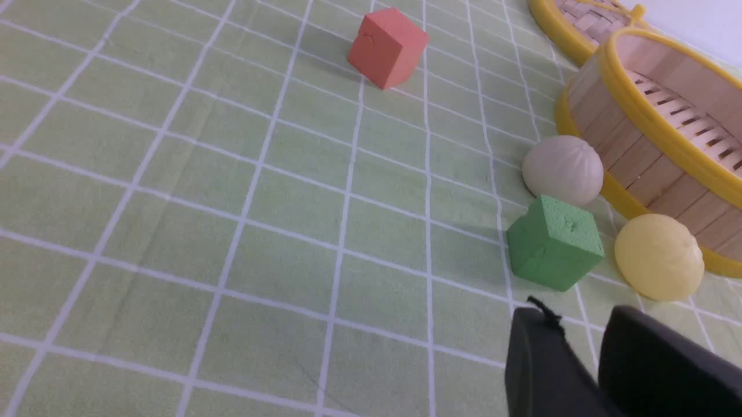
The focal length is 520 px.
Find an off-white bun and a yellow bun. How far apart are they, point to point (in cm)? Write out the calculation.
Off-white bun: pixel (562, 169), depth ≈ 33.0 cm
Yellow bun: pixel (659, 256), depth ≈ 30.4 cm
Difference across the image ≈ 7.0 cm
Depth difference = 33.0 − 30.4 = 2.6 cm
Straight-line distance = √(difference across the image² + depth difference²) = √(7.0² + 2.6²) = 7.5 cm
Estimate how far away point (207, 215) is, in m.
0.228
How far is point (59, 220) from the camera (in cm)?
19.9
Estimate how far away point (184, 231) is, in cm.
21.8
